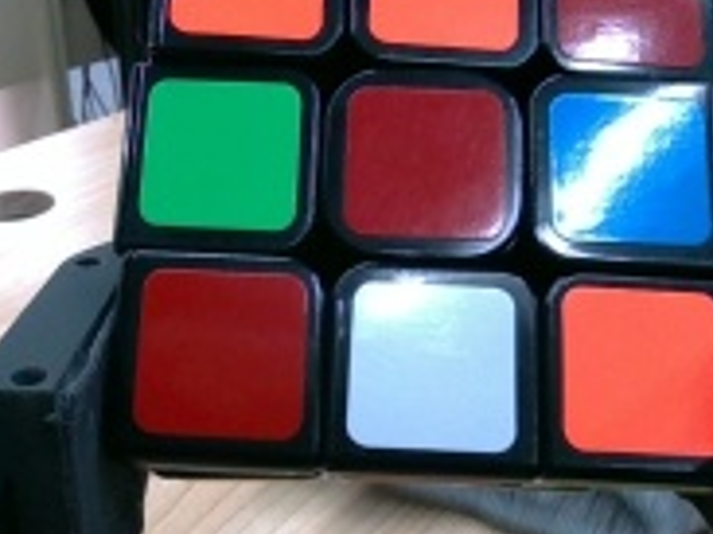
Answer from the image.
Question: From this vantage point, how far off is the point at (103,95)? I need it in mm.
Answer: Roughly 2103 millimetres

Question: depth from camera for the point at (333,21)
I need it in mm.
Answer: Roughly 101 millimetres

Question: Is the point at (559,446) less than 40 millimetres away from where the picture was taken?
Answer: No

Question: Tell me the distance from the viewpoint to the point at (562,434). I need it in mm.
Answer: Roughly 86 millimetres

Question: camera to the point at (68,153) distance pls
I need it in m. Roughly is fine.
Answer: Roughly 0.59 metres

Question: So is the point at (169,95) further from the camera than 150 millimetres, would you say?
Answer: No

